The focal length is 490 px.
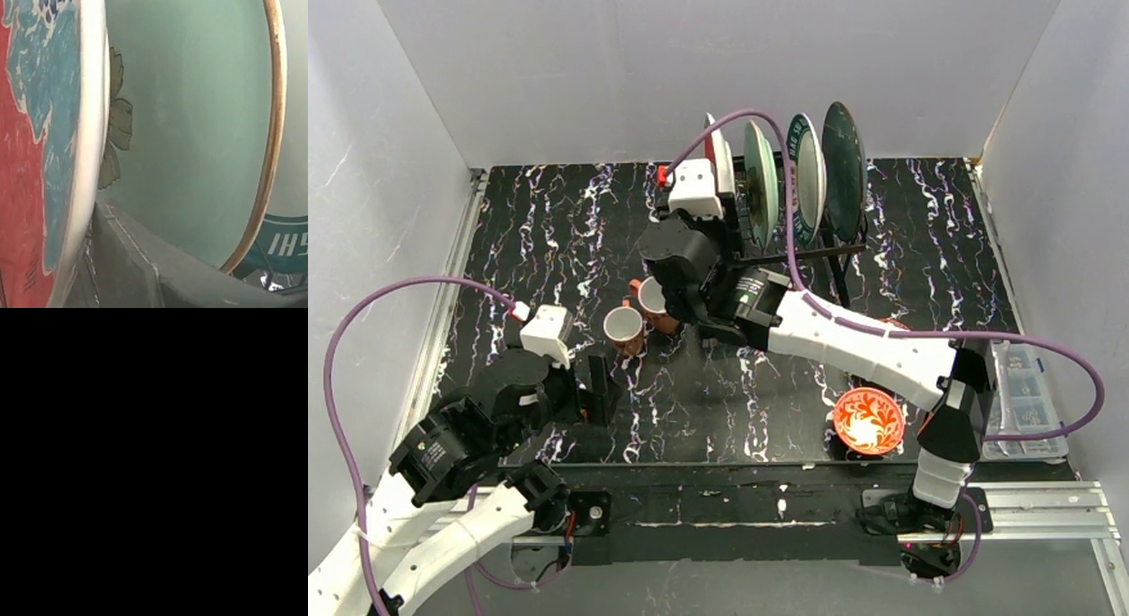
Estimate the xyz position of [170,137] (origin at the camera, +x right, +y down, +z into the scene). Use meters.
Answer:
(0.006, -0.007, 0.217)

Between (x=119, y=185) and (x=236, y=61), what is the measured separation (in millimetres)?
110

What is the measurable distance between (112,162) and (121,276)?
6.19 inches

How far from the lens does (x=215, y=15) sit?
0.181 m

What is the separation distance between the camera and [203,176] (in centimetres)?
19.9

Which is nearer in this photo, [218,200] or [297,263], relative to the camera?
[218,200]

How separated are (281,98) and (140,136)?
0.094 metres

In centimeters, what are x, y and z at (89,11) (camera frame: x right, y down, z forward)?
(-1.7, -3.7, 12.7)

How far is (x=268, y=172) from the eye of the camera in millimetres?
164

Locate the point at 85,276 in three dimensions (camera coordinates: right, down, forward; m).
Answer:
(-0.069, 0.124, 0.492)

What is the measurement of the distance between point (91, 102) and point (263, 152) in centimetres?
6.3

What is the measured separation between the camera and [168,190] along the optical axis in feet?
0.730

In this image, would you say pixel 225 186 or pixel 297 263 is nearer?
pixel 225 186

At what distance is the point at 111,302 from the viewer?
0.126 metres

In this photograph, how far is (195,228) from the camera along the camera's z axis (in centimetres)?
20.6

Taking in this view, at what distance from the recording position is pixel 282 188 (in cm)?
28.1

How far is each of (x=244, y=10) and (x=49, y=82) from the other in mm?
67

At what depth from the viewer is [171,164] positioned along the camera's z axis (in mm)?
218

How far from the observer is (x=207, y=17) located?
0.186 m

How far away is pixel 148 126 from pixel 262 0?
8.9 cm
